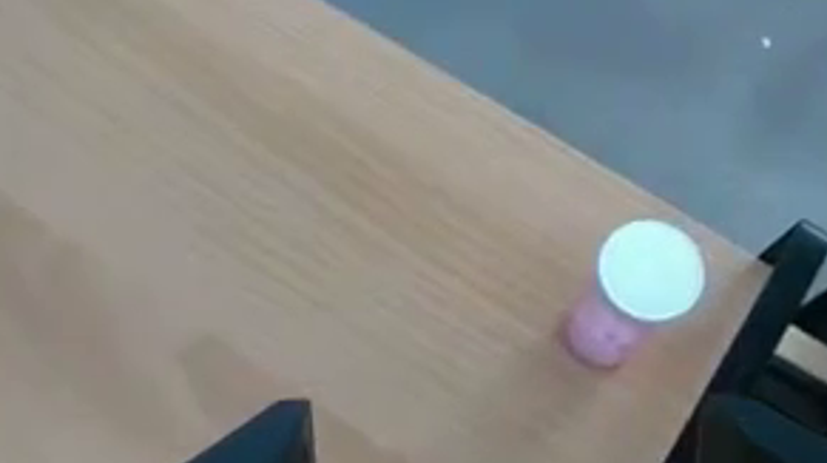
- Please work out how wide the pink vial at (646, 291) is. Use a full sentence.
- The span of the pink vial at (646, 291) from edge to edge is 21 mm.
